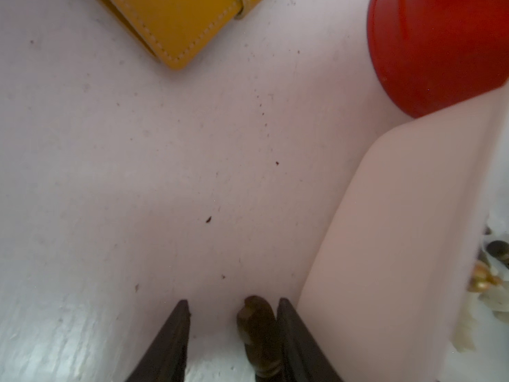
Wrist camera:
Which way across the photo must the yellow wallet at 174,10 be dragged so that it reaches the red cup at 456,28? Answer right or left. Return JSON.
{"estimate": "right"}
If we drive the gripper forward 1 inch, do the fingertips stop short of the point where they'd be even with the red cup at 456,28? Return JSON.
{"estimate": true}
